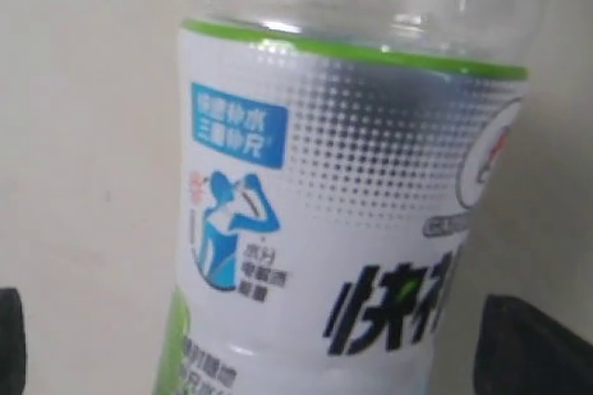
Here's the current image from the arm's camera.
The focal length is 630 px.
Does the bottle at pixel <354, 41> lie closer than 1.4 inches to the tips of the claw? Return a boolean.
False
